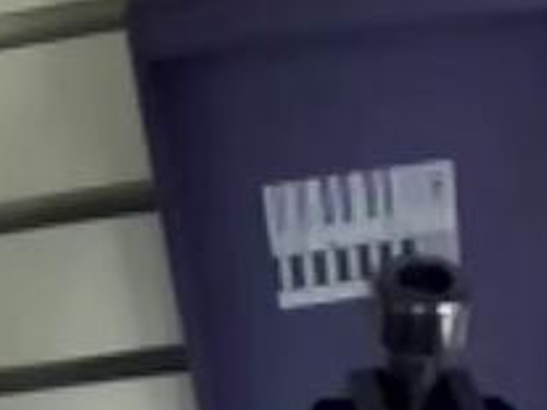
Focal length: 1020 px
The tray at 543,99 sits 26.0 centimeters from the camera.
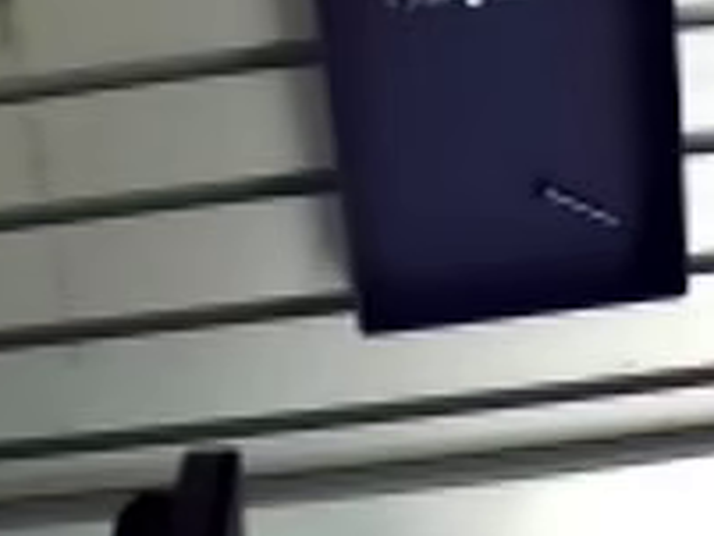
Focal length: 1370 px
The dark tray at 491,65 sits 49.5 centimeters from the camera.
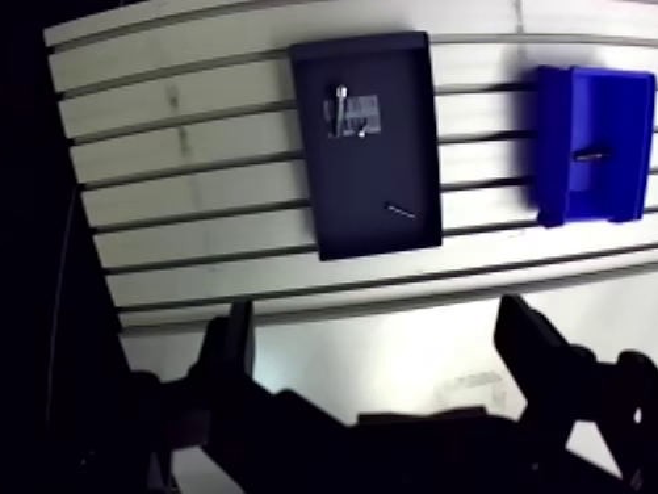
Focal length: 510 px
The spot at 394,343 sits 56.6 centimeters from the camera.
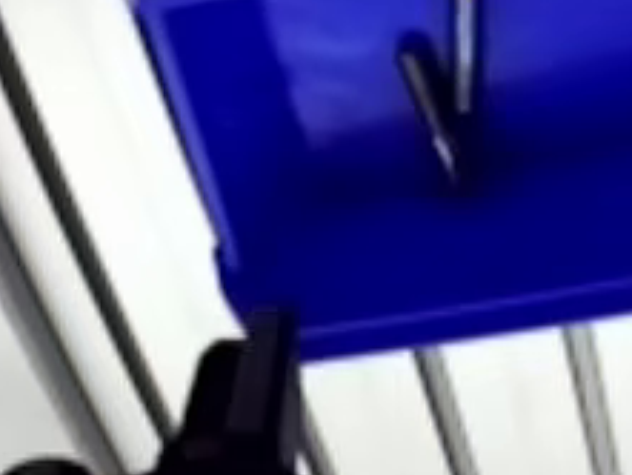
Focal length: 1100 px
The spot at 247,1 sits 30.0 centimeters from the camera.
